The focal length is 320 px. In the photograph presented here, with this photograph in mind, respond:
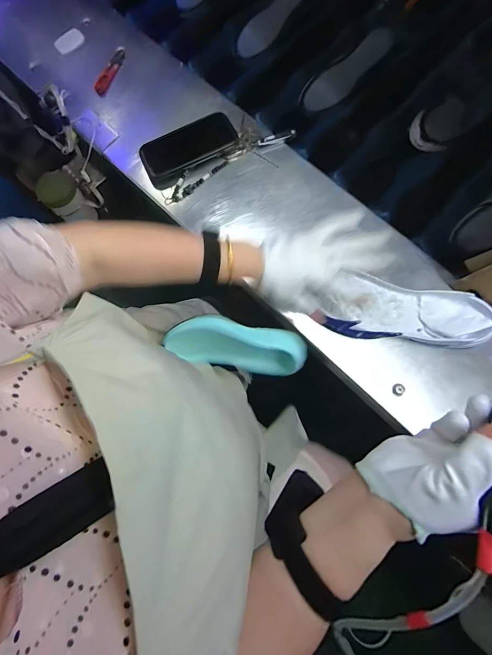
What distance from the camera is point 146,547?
0.187 m

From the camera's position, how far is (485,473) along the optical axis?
251 millimetres

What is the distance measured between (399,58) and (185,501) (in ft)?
2.729

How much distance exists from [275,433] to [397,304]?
1.009ft

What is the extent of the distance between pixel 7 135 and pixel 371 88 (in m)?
0.796

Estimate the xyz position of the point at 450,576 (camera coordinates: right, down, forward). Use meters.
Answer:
(0.147, 0.181, 0.278)

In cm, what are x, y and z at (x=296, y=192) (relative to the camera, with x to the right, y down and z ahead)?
(8.1, -23.5, 53.9)

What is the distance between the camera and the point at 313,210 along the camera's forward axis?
0.532 meters

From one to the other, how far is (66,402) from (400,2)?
937mm

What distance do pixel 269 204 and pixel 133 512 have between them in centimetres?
48.2

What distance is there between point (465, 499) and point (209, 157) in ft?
1.770

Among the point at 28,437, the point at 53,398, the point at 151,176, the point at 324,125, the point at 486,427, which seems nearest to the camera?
the point at 28,437

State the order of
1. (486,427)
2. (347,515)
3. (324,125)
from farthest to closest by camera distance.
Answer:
(324,125)
(347,515)
(486,427)

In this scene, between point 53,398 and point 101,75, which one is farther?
point 101,75

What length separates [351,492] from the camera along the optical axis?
0.979ft

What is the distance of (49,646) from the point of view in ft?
0.498

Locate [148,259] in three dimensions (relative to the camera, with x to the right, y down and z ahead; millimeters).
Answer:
(-112, -78, 343)

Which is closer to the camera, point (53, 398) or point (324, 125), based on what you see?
point (53, 398)

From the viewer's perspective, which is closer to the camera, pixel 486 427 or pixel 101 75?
pixel 486 427

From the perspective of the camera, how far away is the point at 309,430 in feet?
2.328

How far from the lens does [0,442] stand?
0.525 ft

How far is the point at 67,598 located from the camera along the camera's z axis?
165 mm

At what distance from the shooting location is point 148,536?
190 millimetres
